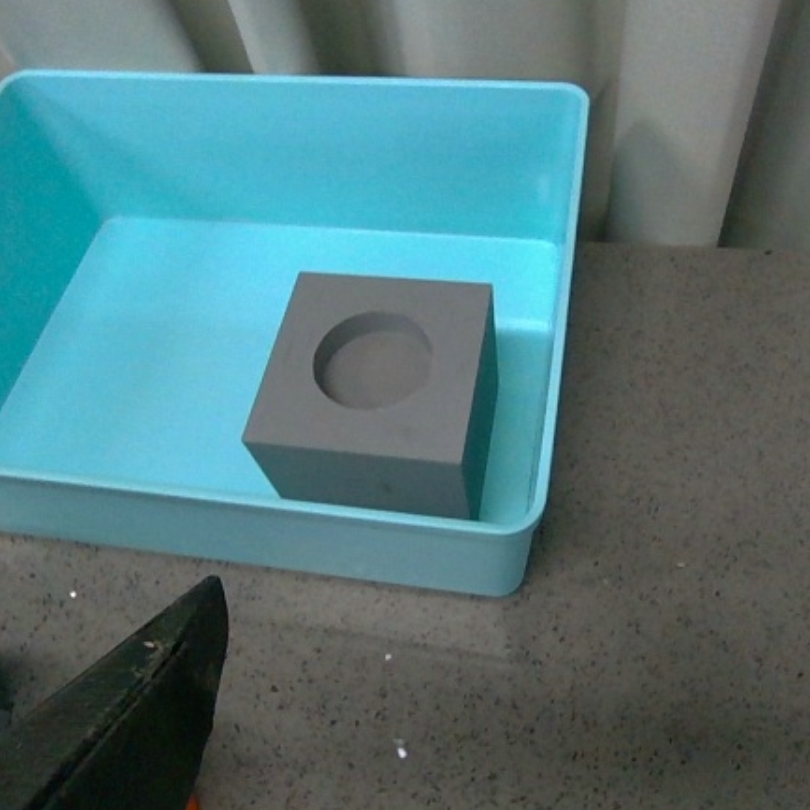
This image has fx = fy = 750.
Say whether the cube at <371, 416> is left of the gripper. Answer yes or no. yes
Compute the distance from the fingertips to the blue box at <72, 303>. 0.434 m
What's the distance from my viewpoint to the cube at <371, 416>? 0.296 m
